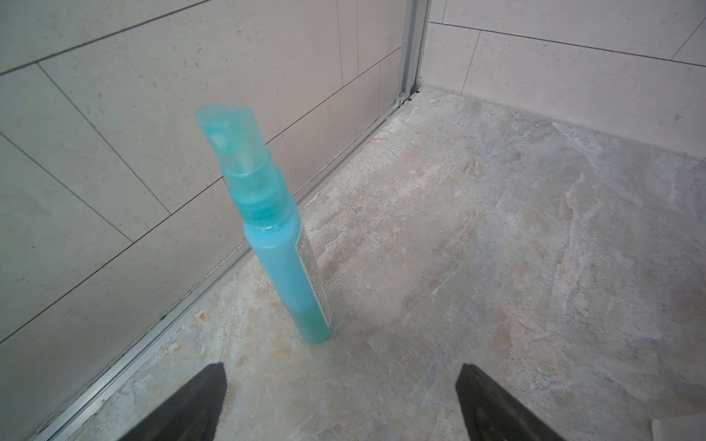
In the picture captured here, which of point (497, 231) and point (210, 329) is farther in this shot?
point (497, 231)

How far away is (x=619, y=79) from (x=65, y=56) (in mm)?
537

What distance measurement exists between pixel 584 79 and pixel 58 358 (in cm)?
63.2

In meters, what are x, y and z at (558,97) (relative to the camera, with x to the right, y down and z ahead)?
(0.309, -0.178, 0.354)

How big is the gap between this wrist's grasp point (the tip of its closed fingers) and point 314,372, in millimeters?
113

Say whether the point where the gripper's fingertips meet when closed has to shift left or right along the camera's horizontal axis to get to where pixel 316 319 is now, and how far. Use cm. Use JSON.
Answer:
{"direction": "left", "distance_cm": 1.9}

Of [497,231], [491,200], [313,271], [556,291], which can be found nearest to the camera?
[313,271]

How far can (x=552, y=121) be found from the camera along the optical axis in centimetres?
35.9

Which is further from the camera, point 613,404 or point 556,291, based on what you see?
point 556,291

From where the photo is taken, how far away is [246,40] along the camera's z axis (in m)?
0.198

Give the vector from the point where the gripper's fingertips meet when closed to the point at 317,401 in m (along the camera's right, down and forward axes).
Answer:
(-0.018, 0.067, 0.087)

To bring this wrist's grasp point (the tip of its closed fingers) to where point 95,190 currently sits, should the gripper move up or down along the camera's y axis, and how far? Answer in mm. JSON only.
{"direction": "up", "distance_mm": 76}

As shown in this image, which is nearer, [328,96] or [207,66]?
[207,66]

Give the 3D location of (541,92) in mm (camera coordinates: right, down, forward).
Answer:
(290, -188, 361)

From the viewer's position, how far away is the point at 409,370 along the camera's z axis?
0.619ft

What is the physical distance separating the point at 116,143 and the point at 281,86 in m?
0.142

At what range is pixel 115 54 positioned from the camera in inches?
5.78

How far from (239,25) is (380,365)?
0.878 feet

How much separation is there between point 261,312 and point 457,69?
0.445m

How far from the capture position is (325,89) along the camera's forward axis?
286mm

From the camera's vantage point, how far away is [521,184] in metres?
0.289

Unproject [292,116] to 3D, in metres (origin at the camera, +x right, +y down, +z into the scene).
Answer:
(-0.056, -0.114, 0.267)

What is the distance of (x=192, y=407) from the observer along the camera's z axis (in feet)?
0.234

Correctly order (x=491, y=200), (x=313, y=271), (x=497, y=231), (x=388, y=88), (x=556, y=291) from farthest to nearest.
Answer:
(x=388, y=88) → (x=491, y=200) → (x=497, y=231) → (x=556, y=291) → (x=313, y=271)

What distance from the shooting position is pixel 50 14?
0.124 metres

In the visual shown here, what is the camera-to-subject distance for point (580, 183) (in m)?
0.284

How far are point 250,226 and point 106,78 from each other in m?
0.140
